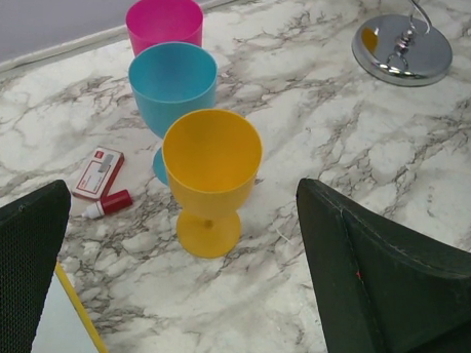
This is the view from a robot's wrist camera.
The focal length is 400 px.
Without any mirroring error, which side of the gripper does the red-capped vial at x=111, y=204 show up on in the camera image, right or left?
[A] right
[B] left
B
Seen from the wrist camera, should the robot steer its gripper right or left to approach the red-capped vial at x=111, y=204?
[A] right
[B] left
B
